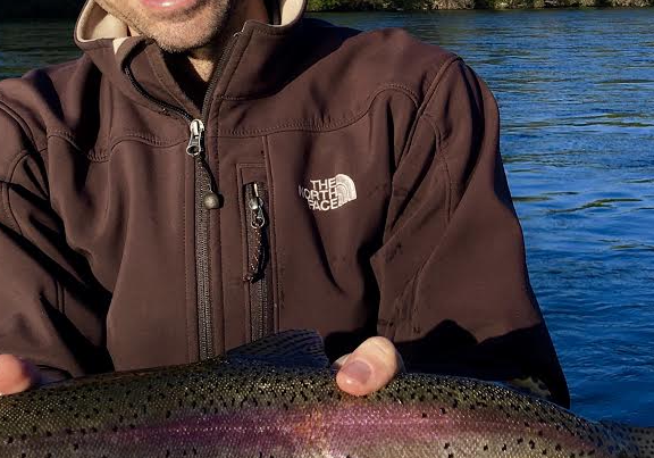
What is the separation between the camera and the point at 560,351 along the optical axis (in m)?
8.52

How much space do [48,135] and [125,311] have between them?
1.22ft

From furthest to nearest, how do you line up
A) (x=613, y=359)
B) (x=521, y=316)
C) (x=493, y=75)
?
(x=493, y=75) > (x=613, y=359) > (x=521, y=316)

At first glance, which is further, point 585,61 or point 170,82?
point 585,61

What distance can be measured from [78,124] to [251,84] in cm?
35

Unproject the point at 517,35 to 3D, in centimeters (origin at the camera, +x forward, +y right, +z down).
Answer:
(4206, 766, -779)

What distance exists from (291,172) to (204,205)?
177 millimetres

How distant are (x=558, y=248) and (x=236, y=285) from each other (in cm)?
965

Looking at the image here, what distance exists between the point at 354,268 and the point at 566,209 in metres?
11.2

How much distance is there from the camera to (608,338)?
895cm

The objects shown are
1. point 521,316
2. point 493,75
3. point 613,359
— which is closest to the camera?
point 521,316

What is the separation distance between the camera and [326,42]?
223 cm

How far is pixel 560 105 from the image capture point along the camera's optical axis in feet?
70.9

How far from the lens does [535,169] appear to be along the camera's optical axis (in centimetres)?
1519

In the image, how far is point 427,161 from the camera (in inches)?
84.1

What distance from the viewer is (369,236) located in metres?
2.13

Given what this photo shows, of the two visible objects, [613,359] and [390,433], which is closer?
[390,433]

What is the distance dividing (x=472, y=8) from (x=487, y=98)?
67185 mm

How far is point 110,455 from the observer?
81.4 inches

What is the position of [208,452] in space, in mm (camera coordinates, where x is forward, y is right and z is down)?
(2081, -214, 409)

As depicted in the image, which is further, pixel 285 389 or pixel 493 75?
pixel 493 75

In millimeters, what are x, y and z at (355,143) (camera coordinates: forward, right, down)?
(2131, 58, -171)

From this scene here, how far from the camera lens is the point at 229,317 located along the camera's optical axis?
2090 millimetres
